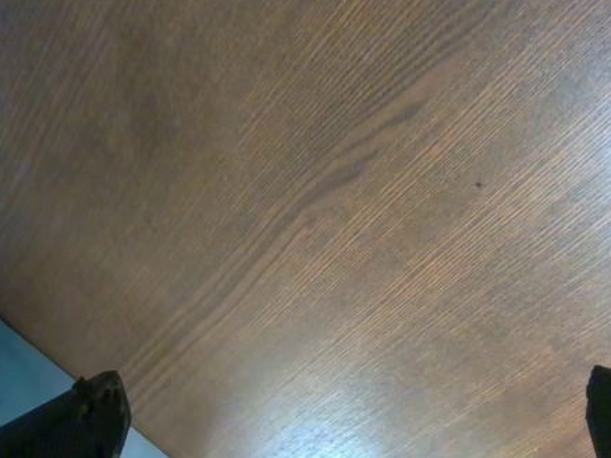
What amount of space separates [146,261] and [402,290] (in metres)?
0.189

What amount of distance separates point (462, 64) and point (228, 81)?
13.9 centimetres

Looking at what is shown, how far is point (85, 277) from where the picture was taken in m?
0.366

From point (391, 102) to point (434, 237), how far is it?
8.9 cm

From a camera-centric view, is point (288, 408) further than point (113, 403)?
Yes

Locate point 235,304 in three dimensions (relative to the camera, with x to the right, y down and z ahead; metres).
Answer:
(-0.051, 0.056, 0.340)

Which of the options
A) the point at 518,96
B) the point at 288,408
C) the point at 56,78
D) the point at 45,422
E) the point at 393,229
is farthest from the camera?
the point at 288,408

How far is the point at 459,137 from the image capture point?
25.8 cm

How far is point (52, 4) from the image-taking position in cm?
29.4

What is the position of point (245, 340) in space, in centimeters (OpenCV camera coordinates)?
(-4.5, 8.5, 34.9)

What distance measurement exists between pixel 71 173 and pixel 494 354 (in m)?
0.324

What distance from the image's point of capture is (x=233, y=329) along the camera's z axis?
0.349 metres

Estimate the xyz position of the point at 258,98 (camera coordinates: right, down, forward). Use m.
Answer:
(-0.028, -0.080, 0.281)

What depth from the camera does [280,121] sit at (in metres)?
0.282

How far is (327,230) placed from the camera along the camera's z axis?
0.984ft

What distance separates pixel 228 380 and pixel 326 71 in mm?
249

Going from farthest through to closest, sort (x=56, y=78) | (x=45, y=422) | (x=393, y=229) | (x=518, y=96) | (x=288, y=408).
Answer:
(x=288, y=408) → (x=56, y=78) → (x=393, y=229) → (x=518, y=96) → (x=45, y=422)

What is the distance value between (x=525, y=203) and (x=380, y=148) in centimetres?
9.4

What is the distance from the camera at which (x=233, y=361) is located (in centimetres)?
36.0

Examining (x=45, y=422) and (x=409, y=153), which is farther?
(x=409, y=153)

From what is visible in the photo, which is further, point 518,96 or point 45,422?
point 518,96

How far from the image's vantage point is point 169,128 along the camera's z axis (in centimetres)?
30.3

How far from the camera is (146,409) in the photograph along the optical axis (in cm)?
40.3
